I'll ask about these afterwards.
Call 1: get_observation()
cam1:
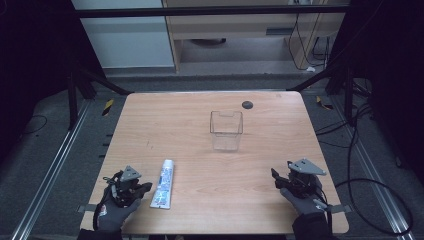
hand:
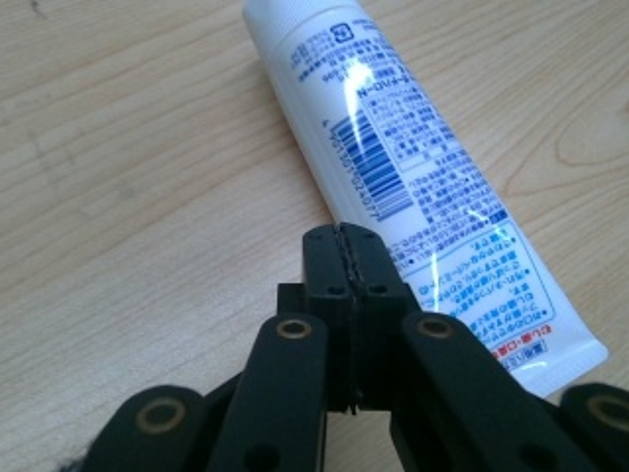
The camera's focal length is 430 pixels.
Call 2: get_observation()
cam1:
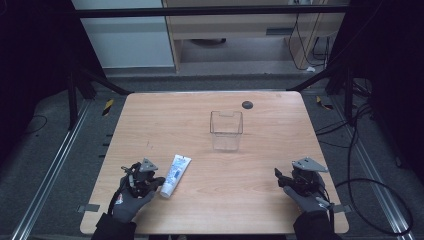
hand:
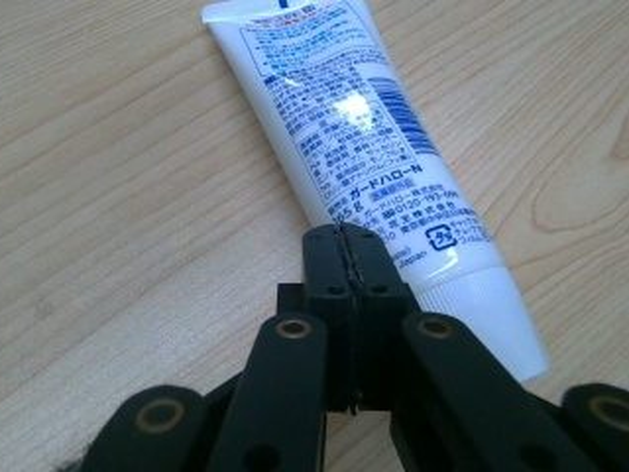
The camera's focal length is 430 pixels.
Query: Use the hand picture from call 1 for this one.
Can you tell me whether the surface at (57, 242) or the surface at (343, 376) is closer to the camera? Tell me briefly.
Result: Looks like the surface at (343, 376).
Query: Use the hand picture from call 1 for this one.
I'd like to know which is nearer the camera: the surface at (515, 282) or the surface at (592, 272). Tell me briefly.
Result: Closer: the surface at (515, 282)
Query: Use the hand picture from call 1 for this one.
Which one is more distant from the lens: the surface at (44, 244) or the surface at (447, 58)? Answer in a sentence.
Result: That would be the surface at (447, 58).
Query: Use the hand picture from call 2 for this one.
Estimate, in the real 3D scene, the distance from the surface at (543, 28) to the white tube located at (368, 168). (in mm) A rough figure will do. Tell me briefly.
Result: 116 mm or so.
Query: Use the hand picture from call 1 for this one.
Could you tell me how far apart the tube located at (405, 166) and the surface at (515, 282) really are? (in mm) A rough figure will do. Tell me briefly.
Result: Straight line: 43 mm.
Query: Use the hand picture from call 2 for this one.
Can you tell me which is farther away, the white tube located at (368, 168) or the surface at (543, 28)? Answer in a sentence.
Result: The surface at (543, 28) is deeper.
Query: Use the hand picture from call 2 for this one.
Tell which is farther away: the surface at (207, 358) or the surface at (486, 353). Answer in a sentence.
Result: That would be the surface at (207, 358).
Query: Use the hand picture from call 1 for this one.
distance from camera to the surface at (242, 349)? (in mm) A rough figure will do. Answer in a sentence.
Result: The depth is 127 mm.
